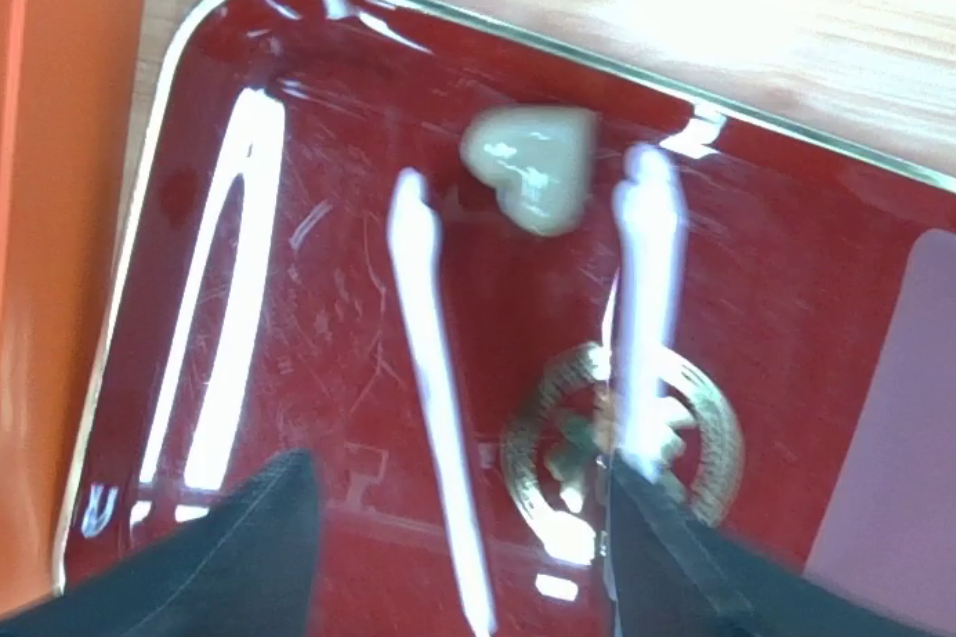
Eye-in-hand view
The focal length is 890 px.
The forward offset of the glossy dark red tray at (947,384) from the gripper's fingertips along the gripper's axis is 49 mm.
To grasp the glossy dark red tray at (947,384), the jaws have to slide right.
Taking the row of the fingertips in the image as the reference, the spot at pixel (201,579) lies below it.
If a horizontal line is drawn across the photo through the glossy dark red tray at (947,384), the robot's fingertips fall below it.
